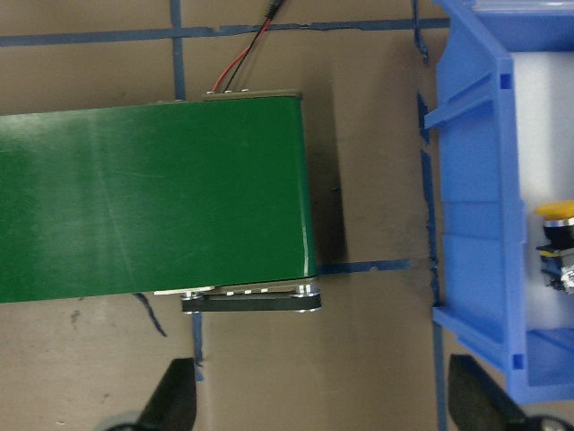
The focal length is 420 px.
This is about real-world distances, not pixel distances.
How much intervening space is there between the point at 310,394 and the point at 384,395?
7.4 centimetres

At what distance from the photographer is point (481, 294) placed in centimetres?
33.6

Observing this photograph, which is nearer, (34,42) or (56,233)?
(56,233)

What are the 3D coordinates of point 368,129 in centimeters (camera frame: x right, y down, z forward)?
(7.8, -8.5, 41.3)

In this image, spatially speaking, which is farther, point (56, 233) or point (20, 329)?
point (20, 329)

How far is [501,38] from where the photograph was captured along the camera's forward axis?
1.219 feet

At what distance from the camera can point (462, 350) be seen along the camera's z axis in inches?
16.57

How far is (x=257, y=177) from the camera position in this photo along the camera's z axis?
0.34 metres

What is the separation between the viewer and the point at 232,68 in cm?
40.7

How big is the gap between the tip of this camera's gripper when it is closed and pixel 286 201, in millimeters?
195

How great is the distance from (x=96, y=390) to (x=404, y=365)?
1.005 feet

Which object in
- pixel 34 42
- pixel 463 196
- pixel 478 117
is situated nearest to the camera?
pixel 478 117

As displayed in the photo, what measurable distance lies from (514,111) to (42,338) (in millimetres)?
452

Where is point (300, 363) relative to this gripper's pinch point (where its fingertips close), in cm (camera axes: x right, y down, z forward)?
(0.0, 8.9, 25.5)

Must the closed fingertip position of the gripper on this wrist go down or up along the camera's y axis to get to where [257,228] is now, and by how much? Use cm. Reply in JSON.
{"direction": "up", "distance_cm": 4.7}

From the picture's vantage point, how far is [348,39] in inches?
16.16

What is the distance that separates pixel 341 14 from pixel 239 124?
169mm

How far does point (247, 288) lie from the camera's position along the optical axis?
33.9 centimetres

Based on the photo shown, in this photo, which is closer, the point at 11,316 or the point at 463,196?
the point at 463,196

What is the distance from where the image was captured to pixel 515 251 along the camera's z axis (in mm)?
279

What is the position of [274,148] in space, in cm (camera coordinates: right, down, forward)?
(-1.1, -5.5, 34.1)

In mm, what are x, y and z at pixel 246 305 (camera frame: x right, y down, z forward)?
(-36, 76, 353)

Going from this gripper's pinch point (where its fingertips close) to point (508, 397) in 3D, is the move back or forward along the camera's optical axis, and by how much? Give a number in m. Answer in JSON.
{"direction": "back", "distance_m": 0.045}

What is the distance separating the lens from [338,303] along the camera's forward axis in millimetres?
415

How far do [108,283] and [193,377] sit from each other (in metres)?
0.22

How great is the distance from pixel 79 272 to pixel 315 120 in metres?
0.25

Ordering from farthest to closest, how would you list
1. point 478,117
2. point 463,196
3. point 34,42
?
1. point 34,42
2. point 463,196
3. point 478,117
